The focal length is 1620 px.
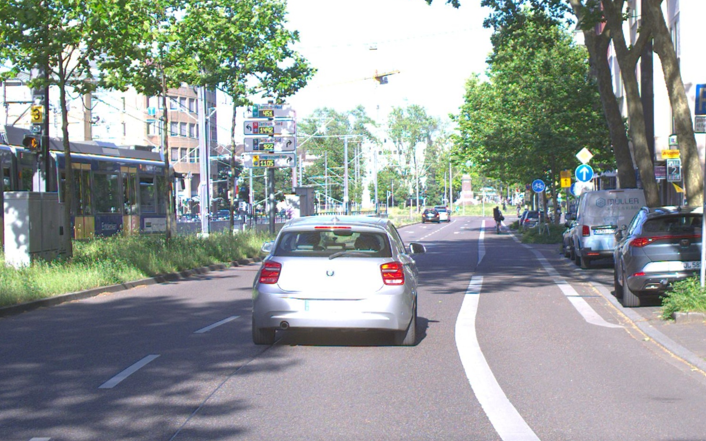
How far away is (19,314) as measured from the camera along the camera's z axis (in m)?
22.4

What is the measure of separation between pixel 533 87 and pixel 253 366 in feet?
205

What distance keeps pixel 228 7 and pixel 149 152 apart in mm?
10825

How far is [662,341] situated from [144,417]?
8.95m

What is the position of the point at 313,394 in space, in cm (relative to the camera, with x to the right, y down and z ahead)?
(-32, 139, 1300)

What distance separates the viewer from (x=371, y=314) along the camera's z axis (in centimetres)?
1642

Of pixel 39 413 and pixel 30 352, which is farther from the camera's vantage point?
pixel 30 352

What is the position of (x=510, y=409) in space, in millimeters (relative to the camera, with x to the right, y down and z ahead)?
(1189, 1417, 12252)

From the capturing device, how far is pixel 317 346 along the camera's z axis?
56.1ft

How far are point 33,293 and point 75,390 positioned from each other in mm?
11014

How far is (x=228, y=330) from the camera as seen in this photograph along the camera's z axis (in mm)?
19664

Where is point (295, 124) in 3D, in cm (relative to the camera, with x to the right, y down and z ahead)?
(-204, -336, 5701)

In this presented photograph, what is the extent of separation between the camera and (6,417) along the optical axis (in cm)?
1145

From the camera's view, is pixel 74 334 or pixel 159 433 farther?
pixel 74 334

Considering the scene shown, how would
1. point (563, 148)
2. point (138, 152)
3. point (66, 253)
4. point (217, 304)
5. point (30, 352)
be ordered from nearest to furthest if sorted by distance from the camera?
point (30, 352)
point (217, 304)
point (66, 253)
point (138, 152)
point (563, 148)

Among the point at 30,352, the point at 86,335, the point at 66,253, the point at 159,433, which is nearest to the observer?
the point at 159,433

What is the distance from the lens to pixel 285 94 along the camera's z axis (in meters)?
50.6

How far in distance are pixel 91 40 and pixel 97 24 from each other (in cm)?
130

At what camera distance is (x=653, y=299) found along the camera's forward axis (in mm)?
24280

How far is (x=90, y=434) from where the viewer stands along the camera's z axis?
1067 centimetres

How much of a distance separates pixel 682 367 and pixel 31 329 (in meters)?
8.12

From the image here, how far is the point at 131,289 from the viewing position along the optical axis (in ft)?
94.3
